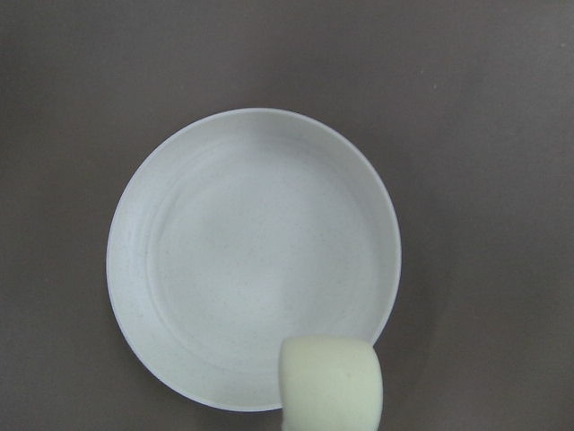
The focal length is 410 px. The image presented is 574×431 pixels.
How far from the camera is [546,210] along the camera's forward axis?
26.8cm

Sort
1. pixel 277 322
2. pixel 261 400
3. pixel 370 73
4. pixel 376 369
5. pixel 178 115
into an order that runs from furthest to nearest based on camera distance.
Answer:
pixel 178 115, pixel 370 73, pixel 277 322, pixel 261 400, pixel 376 369

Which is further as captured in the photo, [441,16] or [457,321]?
[441,16]

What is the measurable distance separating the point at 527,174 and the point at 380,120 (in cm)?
10.3

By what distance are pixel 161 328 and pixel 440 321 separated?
18.8 centimetres

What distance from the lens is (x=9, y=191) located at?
34.5 centimetres

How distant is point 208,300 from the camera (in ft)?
0.962

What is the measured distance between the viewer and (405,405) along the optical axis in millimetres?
264

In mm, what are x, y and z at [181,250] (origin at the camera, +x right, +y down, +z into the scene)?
(-78, 27, 302)

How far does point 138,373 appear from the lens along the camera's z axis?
29.8cm

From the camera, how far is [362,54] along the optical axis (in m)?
0.308

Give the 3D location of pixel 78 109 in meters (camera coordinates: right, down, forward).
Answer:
(-0.175, -0.088, 0.347)

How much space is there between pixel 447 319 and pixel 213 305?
0.517ft

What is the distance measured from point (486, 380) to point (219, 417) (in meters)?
0.176

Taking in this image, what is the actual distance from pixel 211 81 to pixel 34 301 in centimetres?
22.1

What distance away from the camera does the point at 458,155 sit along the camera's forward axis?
11.16 inches

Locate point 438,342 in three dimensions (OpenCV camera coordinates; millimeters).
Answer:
(96, 82, 267)

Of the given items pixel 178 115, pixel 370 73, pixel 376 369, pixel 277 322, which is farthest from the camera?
pixel 178 115

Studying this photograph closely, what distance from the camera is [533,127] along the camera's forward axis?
27.7 cm

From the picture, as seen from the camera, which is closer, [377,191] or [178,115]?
[377,191]

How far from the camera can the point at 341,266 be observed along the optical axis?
0.280 meters

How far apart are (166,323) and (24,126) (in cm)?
21.6

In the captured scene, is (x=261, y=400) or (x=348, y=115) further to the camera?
(x=348, y=115)
